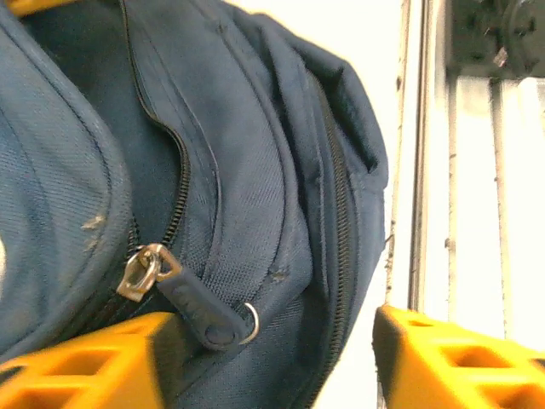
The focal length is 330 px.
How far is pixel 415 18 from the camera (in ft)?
0.884

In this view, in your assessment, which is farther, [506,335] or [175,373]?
[506,335]

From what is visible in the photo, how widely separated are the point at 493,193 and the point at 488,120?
5.5cm

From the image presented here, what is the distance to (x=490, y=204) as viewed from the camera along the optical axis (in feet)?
0.667

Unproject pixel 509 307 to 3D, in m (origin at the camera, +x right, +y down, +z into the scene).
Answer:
(0.133, 0.058, 0.181)

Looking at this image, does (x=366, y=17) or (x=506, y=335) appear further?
(x=366, y=17)

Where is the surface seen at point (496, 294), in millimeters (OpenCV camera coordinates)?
(127, 52, 184)

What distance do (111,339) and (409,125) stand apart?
8.71 inches

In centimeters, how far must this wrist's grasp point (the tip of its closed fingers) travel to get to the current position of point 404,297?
12.2

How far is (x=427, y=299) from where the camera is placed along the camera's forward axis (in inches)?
7.32

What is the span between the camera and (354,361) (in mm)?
178

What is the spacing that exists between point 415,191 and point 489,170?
0.049 metres

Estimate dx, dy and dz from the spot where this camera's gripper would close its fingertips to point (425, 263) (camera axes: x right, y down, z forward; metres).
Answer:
(0.091, 0.002, 0.100)

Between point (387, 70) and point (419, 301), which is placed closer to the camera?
point (419, 301)

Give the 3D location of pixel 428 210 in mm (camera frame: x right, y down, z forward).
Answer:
(99, 5, 205)

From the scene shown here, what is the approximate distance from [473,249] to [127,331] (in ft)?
0.633

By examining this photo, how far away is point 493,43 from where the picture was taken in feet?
0.769

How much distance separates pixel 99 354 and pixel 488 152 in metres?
0.241

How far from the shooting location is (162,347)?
8.2 centimetres

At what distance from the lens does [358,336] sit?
0.601ft

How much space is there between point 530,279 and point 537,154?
0.084 meters

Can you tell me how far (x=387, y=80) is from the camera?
9.64 inches

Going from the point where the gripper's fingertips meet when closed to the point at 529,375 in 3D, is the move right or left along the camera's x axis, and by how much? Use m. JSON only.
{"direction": "right", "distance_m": 0.045}

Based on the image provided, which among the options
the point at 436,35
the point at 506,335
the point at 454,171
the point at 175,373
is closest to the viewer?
the point at 175,373

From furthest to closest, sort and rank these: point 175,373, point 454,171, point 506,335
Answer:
point 454,171 > point 506,335 > point 175,373

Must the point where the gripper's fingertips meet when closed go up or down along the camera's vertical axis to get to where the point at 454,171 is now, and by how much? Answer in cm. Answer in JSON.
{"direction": "up", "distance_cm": 5.4}

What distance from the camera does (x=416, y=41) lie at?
260 mm
